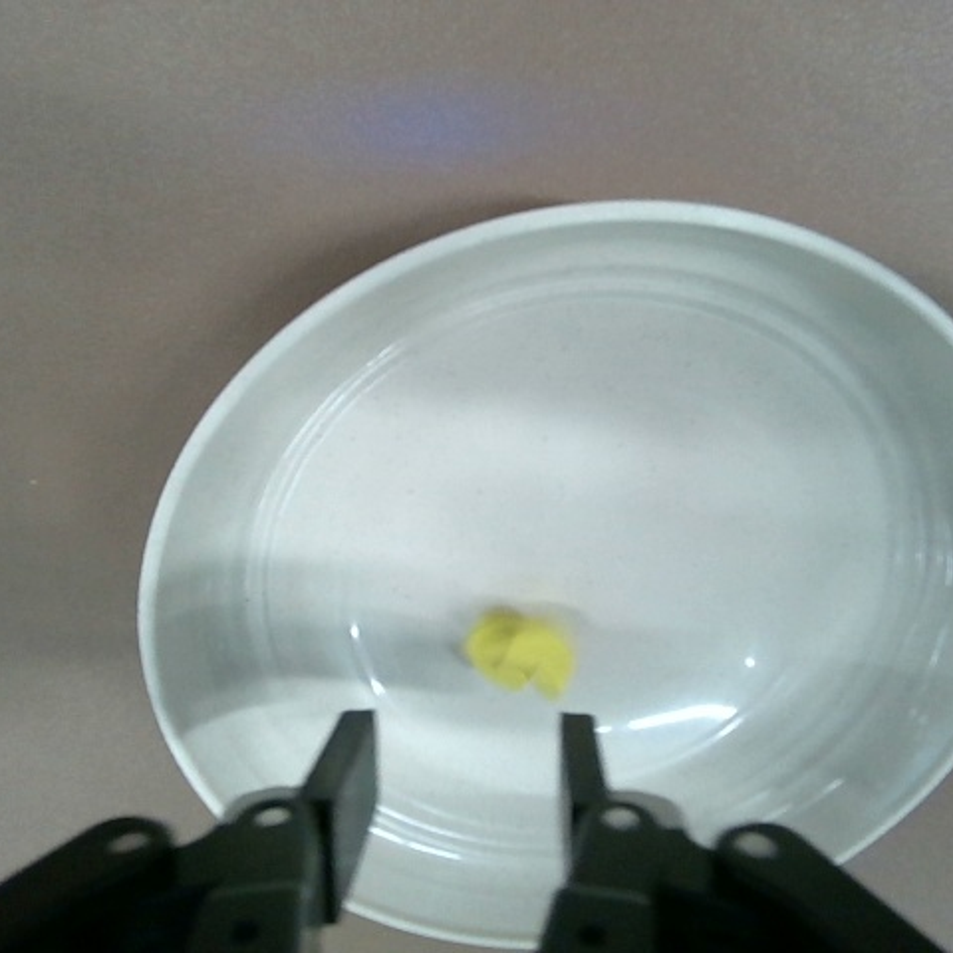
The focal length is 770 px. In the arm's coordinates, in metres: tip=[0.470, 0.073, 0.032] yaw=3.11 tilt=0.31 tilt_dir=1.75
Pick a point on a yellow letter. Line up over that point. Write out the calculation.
Yellow letter: at (523, 650)
Going straight down, the gripper lands at: (467, 667)
Gap right in the picture ≈ 0.013 m
Gap up in the picture ≈ 0.008 m
Picture right, in the arm's axes = (cos(yaw), sin(yaw)) = (cos(3.11), sin(3.11)) = (-1.000, 0.032)
Picture up, in the arm's axes = (-sin(yaw), cos(yaw)) = (-0.032, -1.000)
Move = gap right · picture right + gap up · picture up = 0.013 · (-1.000, 0.032) + 0.008 · (-0.032, -1.000) = (-0.013, -0.008) m
New position = tip + move = (0.470, 0.073) + (-0.013, -0.008) = (0.457, 0.065) m
Distance to move = √((-0.013)² + (-0.008)²) = 0.015 m
Lined up before moving (within 0.02 m)? 0.015 < 0.02, so yes
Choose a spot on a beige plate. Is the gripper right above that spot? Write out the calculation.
Beige plate: at (836, 396)
Going straight down, the gripper lands at: (467, 667)
Gap right in the picture ≈ 0.082 m
Gap up in the picture ≈ 0.070 m
Picture right, in the arm's axes = (cos(yaw), sin(yaw)) = (cos(3.11), sin(3.11)) = (-1.000, 0.032)
Picture up, in the arm's axes = (-sin(yaw), cos(yaw)) = (-0.032, -1.000)
Move = gap right · picture right + gap up · picture up = 0.082 · (-1.000, 0.032) + 0.070 · (-0.032, -1.000) = (-0.084, -0.067) m
New position = tip + move = (0.470, 0.073) + (-0.084, -0.067) = (0.386, 0.006) m
Distance to move = √((-0.084)² + (-0.067)²) = 0.107 m
Lined up (within 0.02 m)? 0.107 ≥ 0.02, so no
